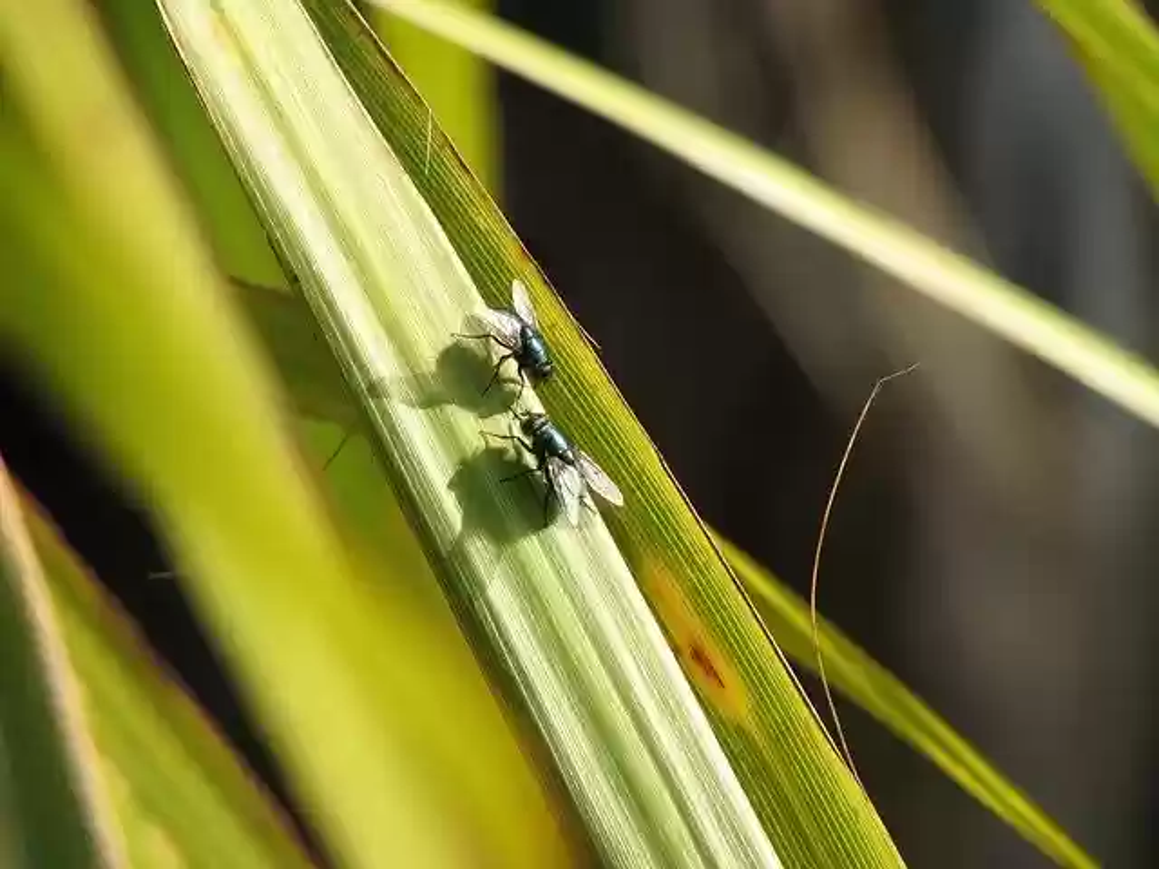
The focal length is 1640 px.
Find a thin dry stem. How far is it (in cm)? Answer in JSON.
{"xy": [817, 565], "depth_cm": 8.0}
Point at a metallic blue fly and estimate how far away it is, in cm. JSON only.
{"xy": [562, 467], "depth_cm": 6.4}
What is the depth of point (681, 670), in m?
0.064
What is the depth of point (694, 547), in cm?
6.4
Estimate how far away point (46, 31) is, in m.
0.076
